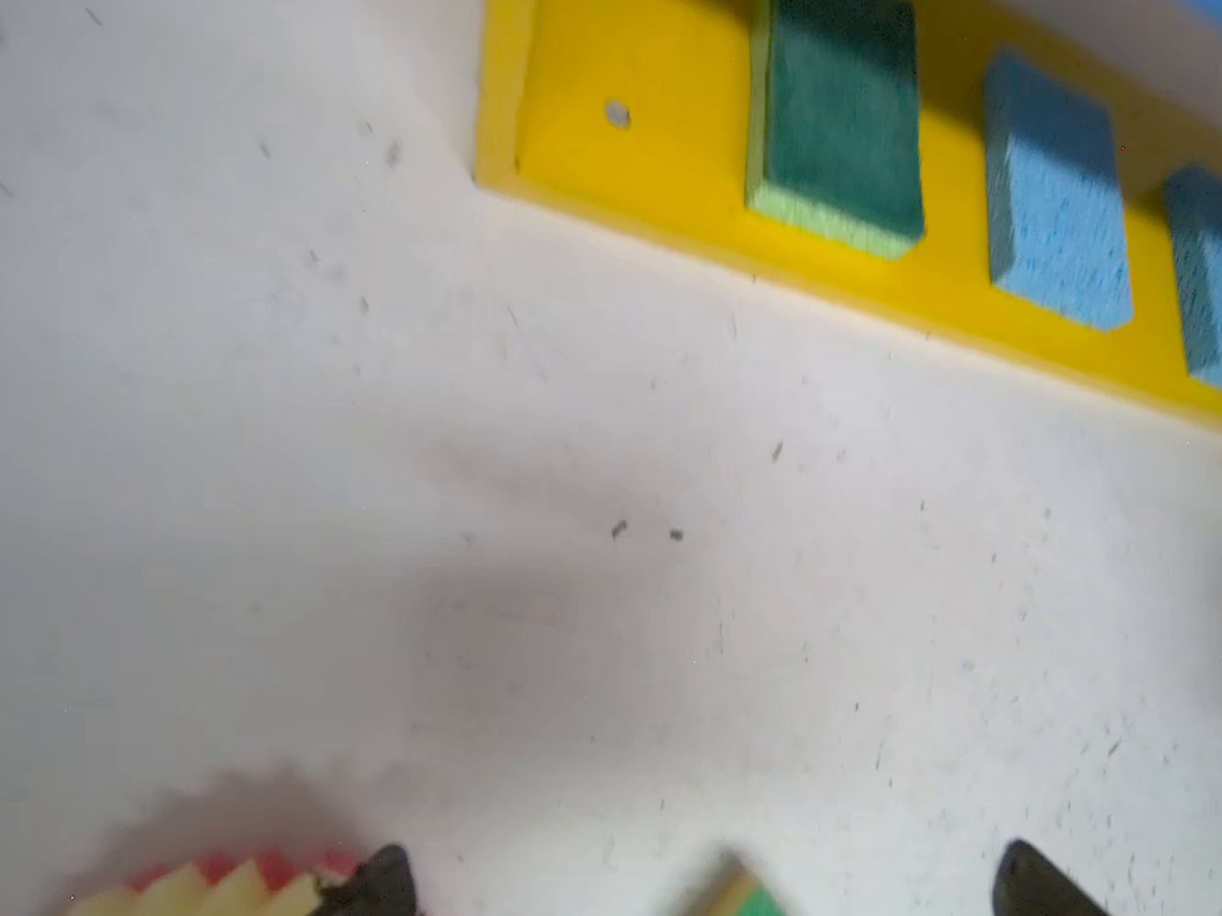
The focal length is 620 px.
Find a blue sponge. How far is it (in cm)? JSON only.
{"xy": [1057, 244], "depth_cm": 28.3}
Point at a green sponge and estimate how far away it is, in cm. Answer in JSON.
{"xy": [837, 63], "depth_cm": 24.5}
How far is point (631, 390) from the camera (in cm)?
21.5
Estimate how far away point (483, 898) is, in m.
0.17
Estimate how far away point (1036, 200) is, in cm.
28.4
